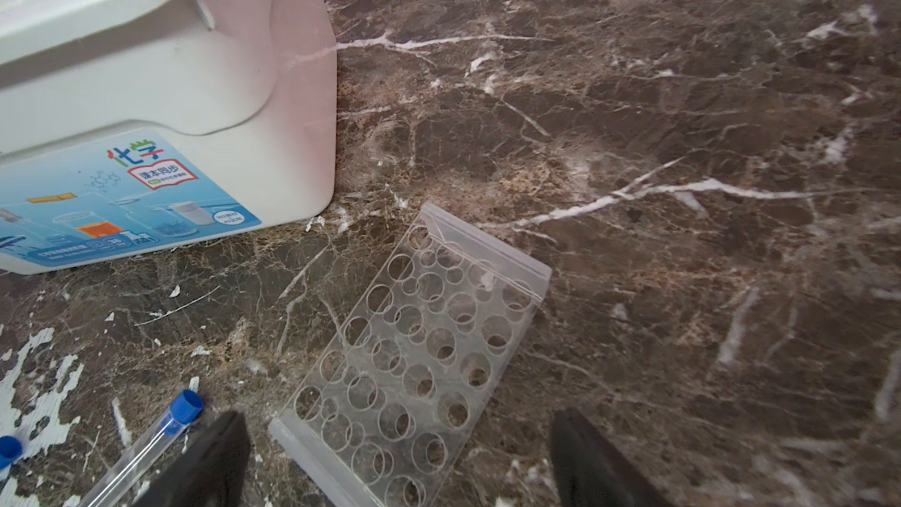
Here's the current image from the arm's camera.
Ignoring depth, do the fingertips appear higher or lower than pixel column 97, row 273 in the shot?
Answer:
Lower
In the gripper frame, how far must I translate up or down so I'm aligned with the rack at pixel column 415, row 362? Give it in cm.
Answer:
7.1 cm down
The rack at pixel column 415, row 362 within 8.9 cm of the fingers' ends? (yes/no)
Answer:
No
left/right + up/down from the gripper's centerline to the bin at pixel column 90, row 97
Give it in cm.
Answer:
12.1 cm left / 5.8 cm up
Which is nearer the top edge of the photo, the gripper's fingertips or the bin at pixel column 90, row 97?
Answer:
The bin at pixel column 90, row 97
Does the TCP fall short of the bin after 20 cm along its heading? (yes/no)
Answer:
No
